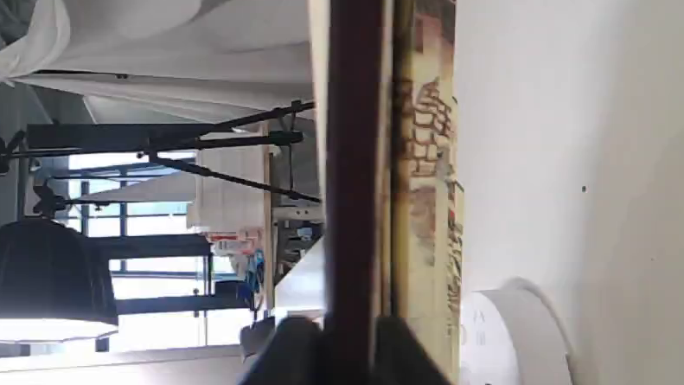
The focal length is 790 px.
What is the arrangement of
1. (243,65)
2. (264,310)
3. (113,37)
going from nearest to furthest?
(113,37)
(243,65)
(264,310)

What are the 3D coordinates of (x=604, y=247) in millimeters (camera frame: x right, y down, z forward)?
(136, 28, 409)

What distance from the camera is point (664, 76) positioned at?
351mm

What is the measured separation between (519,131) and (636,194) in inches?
5.85

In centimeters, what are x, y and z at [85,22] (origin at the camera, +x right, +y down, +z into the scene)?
(-73.7, -48.9, 225.9)

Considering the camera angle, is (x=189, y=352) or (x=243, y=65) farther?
(x=189, y=352)

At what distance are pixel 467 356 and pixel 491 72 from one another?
201 mm

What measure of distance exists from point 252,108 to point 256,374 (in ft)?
9.641

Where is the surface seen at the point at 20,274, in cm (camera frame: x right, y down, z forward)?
(-140.9, 36.0, 346.1)

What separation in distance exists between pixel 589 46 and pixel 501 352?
0.185m

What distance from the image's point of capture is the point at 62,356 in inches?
177.77

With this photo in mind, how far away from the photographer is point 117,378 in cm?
420.5

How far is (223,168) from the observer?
2827 millimetres

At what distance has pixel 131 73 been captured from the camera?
265.7cm

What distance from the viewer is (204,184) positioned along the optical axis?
296.9cm

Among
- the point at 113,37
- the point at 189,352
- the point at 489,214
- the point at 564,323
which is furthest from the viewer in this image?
the point at 189,352

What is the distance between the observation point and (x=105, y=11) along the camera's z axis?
7.254 feet

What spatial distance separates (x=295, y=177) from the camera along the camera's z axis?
2.832 m

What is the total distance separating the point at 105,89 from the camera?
2772mm

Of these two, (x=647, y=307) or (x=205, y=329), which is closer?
(x=647, y=307)

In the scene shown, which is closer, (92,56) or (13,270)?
(92,56)

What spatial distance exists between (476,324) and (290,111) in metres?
2.133

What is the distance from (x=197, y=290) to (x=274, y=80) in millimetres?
2527
